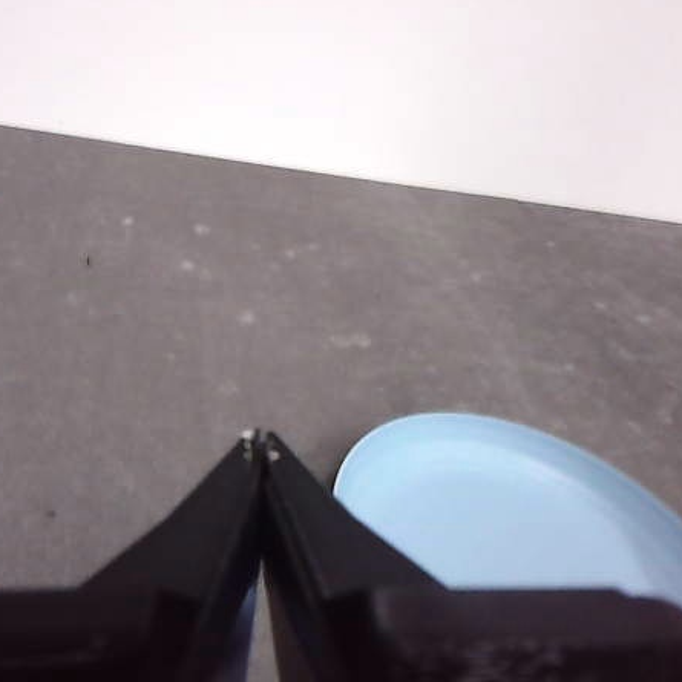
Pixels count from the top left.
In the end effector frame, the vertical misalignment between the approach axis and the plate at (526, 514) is 0.163 meters down.
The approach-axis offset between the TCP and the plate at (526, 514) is 0.204 meters.
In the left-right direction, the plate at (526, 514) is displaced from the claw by 0.145 meters right.
